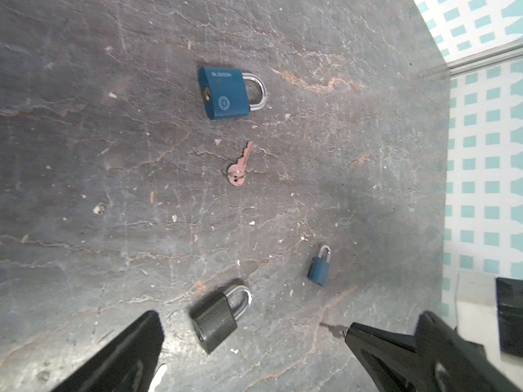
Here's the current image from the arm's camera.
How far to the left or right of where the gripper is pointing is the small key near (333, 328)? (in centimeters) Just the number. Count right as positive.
6.1
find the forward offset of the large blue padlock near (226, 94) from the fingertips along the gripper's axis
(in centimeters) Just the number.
15.4
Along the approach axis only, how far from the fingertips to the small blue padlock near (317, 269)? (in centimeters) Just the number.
15.3
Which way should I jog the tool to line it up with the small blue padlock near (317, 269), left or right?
right
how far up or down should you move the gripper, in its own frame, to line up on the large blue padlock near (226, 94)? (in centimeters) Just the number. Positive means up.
5.5
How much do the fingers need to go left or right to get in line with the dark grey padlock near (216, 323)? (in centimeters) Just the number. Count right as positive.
-5.3
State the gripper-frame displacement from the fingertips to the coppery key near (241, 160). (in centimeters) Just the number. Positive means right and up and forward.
-3.8, 0.1, 15.3
